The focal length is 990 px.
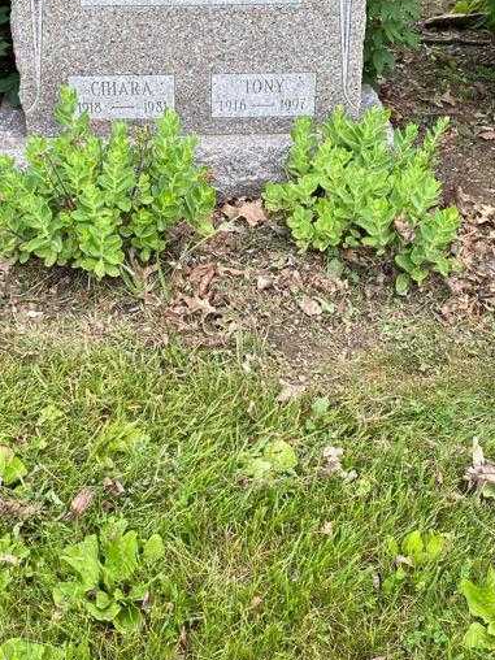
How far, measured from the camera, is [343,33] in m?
3.60

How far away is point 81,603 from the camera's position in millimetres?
2346

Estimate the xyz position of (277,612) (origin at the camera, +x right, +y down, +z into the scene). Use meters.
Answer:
(0.07, 0.64, 2.36)

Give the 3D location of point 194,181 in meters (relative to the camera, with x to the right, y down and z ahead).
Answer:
(-0.18, -0.49, 3.23)

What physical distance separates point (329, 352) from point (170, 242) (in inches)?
27.6

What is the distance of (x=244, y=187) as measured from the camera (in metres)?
3.74

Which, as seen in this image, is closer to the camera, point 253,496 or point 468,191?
point 253,496

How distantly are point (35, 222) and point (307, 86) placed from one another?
4.04 feet

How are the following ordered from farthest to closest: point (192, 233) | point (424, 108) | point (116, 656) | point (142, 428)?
point (424, 108), point (192, 233), point (142, 428), point (116, 656)

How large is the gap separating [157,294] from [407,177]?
0.90 meters

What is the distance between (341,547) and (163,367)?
0.82 metres

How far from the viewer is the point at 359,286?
10.9 feet

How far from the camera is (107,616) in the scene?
91.4 inches

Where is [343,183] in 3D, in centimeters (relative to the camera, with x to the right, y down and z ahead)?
(32, -49, 329)

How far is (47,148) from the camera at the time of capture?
10.7 ft

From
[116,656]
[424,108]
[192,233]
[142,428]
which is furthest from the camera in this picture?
[424,108]

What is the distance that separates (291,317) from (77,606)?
47.2 inches

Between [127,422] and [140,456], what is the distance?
0.14 meters

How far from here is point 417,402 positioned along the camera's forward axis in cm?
293

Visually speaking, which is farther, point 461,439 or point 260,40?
point 260,40

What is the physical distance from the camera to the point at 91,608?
7.64 ft

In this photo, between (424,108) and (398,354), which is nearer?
(398,354)

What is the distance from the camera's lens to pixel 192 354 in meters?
3.03
